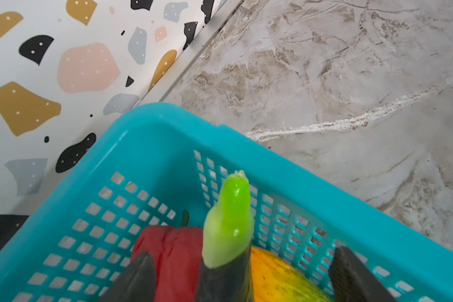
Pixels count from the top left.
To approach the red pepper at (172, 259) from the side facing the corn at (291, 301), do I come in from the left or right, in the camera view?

right

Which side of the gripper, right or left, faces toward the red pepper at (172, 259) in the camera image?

left

